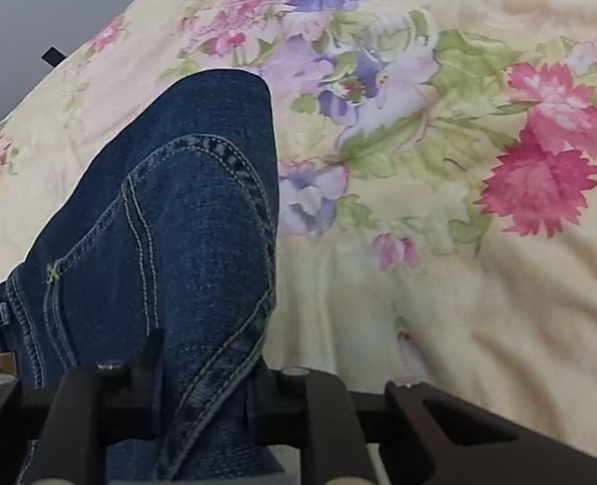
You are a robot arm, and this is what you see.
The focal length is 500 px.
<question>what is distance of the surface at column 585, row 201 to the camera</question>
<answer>The range from the camera to the surface at column 585, row 201 is 229 millimetres.</answer>
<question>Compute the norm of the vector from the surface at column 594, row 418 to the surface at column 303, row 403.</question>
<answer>The distance of the surface at column 594, row 418 from the surface at column 303, row 403 is about 167 millimetres.</answer>
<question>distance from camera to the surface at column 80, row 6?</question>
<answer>The range from the camera to the surface at column 80, row 6 is 1681 millimetres.</answer>
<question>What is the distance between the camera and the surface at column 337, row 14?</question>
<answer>The estimated depth of the surface at column 337, row 14 from the camera is 385 millimetres.</answer>
